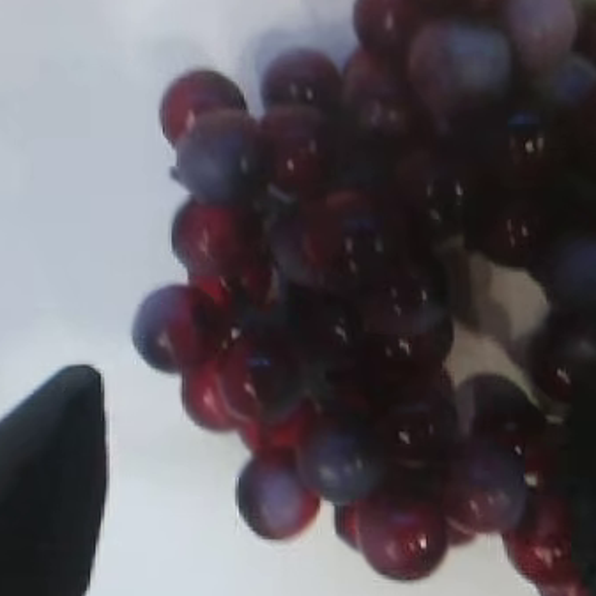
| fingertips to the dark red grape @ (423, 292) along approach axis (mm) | 45 |
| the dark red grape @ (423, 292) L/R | right |
